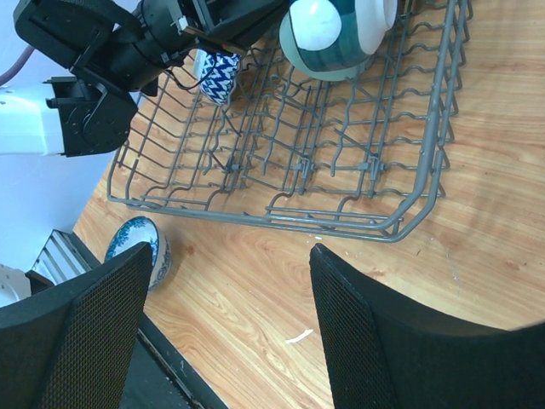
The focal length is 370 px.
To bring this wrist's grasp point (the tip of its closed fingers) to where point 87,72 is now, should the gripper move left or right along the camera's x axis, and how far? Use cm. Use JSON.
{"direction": "left", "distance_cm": 15.1}

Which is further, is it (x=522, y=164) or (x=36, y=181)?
(x=36, y=181)

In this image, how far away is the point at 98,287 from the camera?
0.302ft

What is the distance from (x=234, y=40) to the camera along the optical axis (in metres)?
0.304

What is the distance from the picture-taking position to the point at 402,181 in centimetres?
38.2

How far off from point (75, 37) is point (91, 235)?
0.465m

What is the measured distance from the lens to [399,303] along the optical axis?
0.089m

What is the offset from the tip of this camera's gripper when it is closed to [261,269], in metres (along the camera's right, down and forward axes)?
(0.003, 0.059, 0.291)

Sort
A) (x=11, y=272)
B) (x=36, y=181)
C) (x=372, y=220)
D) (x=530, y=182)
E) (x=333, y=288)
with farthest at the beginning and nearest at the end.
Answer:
(x=36, y=181), (x=11, y=272), (x=372, y=220), (x=530, y=182), (x=333, y=288)

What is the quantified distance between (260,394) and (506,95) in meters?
0.381

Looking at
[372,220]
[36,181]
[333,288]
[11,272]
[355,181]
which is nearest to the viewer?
[333,288]

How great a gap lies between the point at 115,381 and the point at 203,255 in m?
0.397

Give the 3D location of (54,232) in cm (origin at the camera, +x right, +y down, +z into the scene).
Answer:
(-47.8, 6.1, 76.7)

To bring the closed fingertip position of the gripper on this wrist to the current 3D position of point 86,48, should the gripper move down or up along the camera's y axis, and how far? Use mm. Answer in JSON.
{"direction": "up", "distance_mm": 156}

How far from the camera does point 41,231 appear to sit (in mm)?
752

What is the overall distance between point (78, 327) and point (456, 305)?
1.035 feet

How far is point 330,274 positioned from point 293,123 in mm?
398

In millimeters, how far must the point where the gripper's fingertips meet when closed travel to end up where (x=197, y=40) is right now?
209

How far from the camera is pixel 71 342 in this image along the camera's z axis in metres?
0.077

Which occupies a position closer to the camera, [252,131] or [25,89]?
[25,89]

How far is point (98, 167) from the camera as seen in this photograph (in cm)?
78.7

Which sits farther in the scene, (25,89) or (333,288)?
(25,89)

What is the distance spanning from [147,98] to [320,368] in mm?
573

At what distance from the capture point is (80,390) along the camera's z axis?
0.081 m

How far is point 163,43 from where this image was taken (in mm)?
312

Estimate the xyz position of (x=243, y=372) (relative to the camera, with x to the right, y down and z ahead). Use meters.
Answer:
(-0.032, 0.186, 0.403)

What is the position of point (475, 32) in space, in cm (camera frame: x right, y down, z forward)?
(21.2, -18.0, 39.7)
